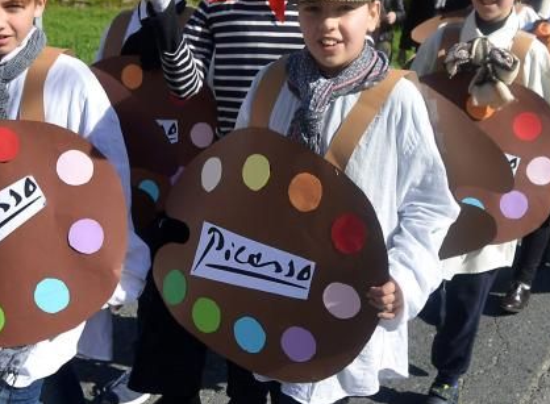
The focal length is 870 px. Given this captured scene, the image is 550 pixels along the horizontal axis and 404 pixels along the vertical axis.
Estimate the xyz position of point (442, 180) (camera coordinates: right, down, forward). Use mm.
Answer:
(449, -57, 2291)

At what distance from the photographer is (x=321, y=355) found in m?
2.25

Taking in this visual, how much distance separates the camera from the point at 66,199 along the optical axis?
8.13ft

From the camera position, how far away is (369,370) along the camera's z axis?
235 cm

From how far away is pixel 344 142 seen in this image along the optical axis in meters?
2.30

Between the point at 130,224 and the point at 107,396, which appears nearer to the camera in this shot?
the point at 130,224

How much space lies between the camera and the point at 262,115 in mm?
2489

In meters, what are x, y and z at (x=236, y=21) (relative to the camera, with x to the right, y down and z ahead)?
(-0.13, -0.63, 3.06)

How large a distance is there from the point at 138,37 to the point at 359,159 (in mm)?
1487

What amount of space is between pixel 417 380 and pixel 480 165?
1.67 metres

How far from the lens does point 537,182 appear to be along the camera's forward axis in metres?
3.37

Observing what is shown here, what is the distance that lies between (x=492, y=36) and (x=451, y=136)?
3.85ft

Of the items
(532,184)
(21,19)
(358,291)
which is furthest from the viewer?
(532,184)

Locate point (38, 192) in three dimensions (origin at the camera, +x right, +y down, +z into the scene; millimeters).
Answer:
(-636, -25, 2476)

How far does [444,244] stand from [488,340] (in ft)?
5.26

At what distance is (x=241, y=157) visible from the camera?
2.35 metres

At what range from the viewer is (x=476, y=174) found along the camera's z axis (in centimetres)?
263

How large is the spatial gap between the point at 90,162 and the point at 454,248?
1284 millimetres

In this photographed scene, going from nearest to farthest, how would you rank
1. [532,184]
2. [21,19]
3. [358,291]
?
[358,291] → [21,19] → [532,184]

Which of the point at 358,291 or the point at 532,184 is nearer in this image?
the point at 358,291

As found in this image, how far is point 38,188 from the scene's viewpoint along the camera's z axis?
2.48 meters

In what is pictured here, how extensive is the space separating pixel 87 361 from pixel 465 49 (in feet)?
7.70

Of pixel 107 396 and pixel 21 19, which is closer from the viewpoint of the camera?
pixel 21 19
